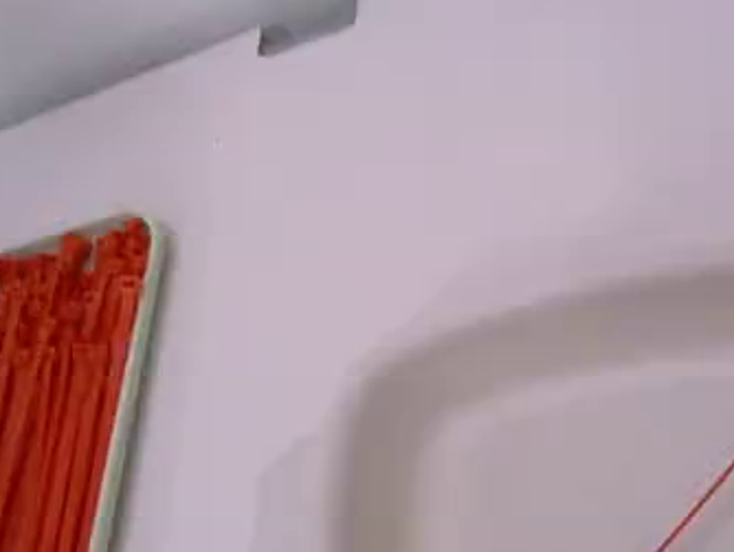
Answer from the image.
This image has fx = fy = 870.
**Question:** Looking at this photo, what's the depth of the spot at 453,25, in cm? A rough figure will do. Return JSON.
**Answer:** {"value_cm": 46}

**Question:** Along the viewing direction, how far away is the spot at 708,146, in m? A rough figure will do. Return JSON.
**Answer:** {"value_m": 0.34}

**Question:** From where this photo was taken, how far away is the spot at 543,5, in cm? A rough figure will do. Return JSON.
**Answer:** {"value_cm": 43}

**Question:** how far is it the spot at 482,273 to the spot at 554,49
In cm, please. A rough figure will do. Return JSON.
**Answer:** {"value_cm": 13}

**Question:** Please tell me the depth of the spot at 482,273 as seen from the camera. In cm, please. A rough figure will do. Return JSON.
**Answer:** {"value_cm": 36}

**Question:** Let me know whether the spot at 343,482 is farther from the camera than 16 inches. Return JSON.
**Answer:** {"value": false}

